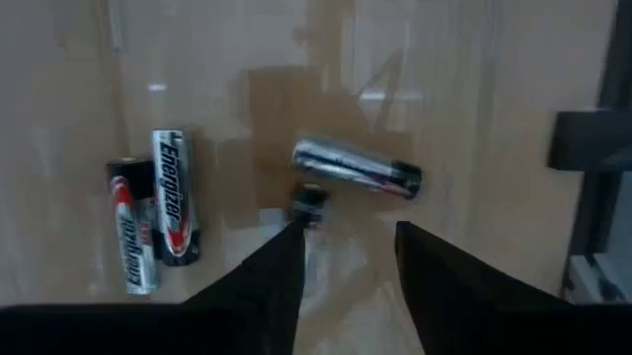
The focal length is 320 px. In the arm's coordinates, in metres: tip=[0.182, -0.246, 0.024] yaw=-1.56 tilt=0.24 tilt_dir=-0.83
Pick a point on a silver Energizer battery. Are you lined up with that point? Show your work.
Silver Energizer battery: pixel (321, 156)
Going straight down, the gripper lands at: (330, 213)
Gap right in the image ≈ -0.006 m
Gap up in the image ≈ 0.026 m
Image right, in the arm's axes = (cos(yaw), sin(yaw)) = (cos(-1.56), sin(-1.56)) = (0.011, -1.000)
Image up, in the arm's axes = (-sin(yaw), cos(yaw)) = (1.000, 0.011)
Move = gap right × image right + gap up × image up = -0.006 × (0.011, -1.000) + 0.026 × (1.000, 0.011) = (0.026, 0.006) m
Goal = tip + move = (0.182, -0.246) + (0.026, 0.006) = (0.208, -0.240) m
Distance to move = √(0.026² + 0.006²) = 0.027 m
Lined up (within 0.02 m)? 0.027 ≥ 0.02, so no
